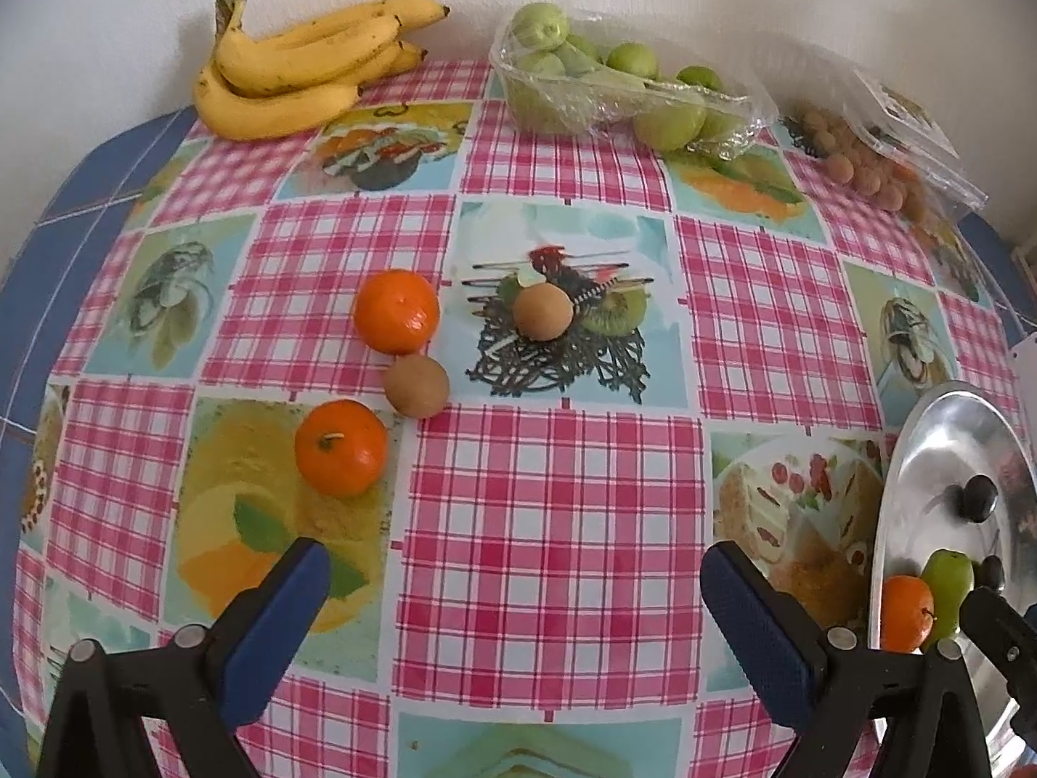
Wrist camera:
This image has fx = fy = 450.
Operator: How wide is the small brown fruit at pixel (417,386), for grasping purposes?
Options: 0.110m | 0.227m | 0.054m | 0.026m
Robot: 0.026m
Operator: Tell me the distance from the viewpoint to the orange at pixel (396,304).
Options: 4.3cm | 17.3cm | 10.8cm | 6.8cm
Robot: 17.3cm
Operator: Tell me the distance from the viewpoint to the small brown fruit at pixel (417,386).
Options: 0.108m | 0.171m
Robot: 0.171m
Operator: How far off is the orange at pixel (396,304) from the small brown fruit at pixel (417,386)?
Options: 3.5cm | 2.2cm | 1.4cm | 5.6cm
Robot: 3.5cm
